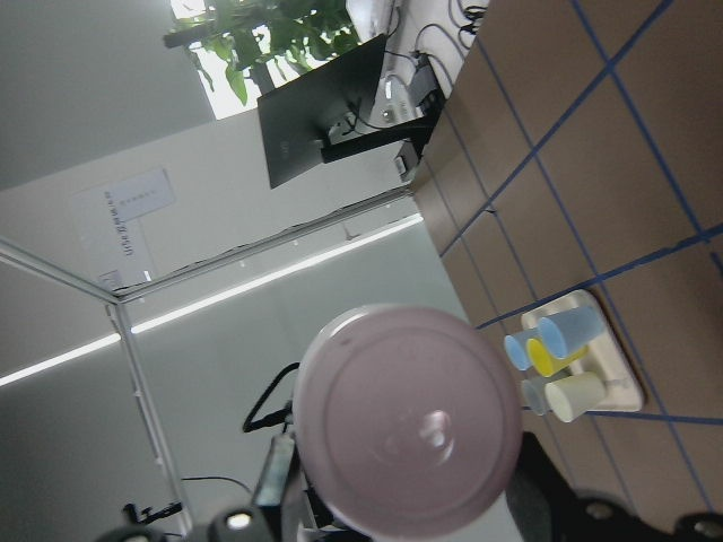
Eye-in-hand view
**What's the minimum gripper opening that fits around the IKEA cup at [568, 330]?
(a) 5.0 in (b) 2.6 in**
(b) 2.6 in

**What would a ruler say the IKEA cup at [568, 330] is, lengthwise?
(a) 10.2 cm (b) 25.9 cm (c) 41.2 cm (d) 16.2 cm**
(a) 10.2 cm

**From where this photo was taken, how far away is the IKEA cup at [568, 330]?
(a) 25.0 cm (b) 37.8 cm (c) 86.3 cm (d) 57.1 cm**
(c) 86.3 cm

